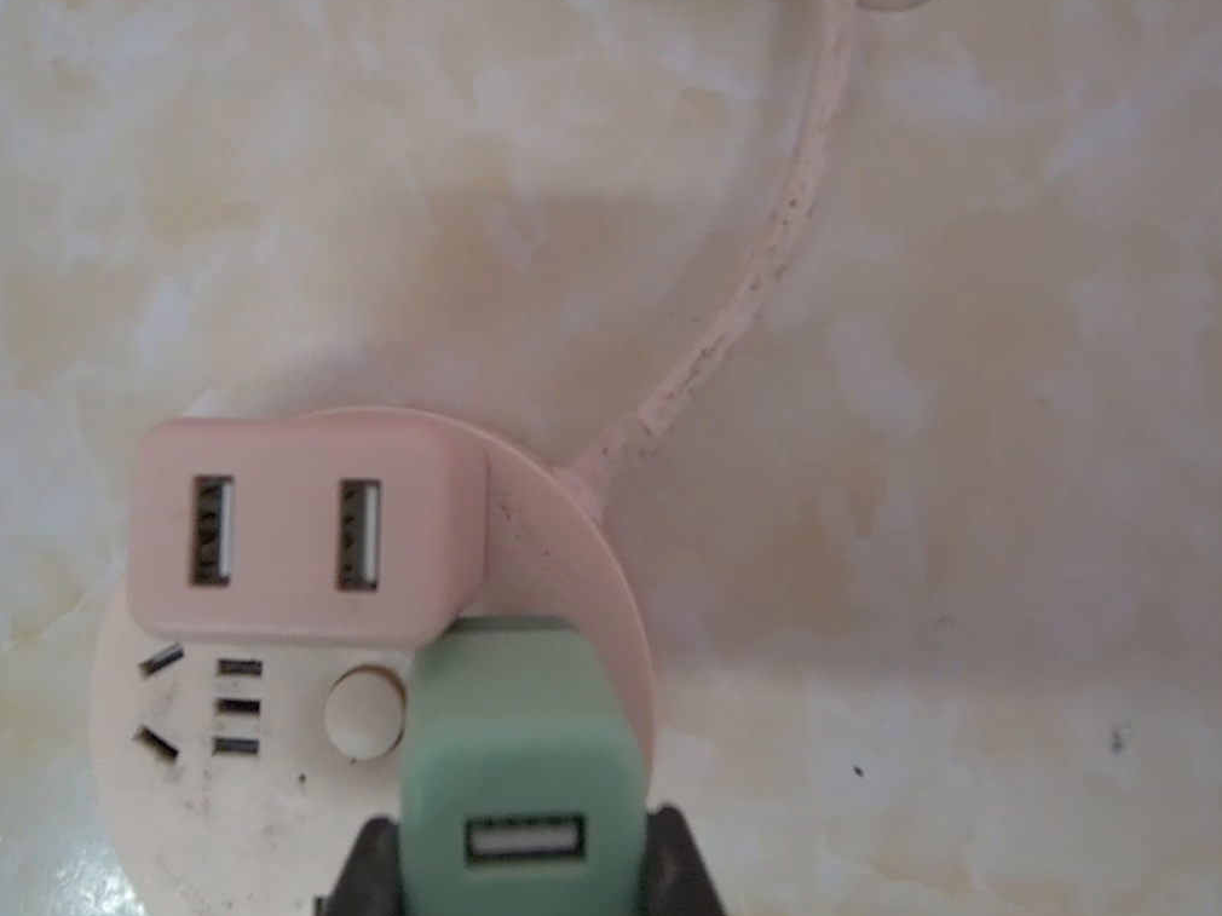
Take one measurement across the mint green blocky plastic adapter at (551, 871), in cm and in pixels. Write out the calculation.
Physical size ≈ 2.2 cm
Edge pixels: (401, 871), (640, 871)
Size in pixels = 640 − 401 = 239 px
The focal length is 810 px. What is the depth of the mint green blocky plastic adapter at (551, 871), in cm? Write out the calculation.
Depth = focal length × physical size / size in pixels = 810 × 2.2 / 239 = 7.5 cm
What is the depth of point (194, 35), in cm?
18.2
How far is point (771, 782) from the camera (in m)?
0.16
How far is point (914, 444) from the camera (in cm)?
16.5
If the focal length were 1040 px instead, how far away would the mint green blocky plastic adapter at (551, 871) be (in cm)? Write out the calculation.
Depth = focal length × physical size / size in pixels = 1040 × 2.2 / 239 = 9.6 cm
